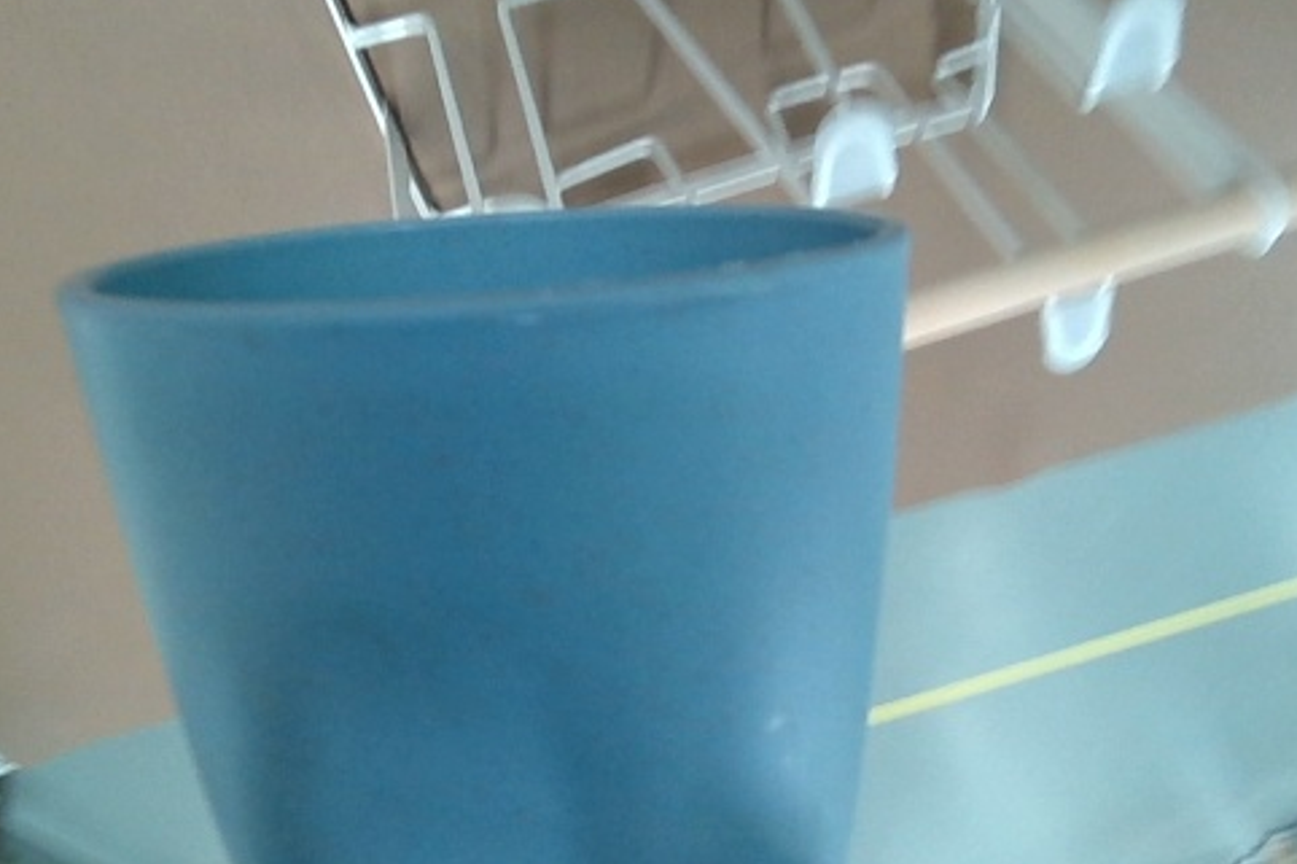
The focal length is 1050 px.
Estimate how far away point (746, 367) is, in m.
0.074
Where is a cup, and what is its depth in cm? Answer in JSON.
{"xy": [507, 504], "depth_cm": 7.3}
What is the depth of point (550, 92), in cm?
38.9
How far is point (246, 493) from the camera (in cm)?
7.4
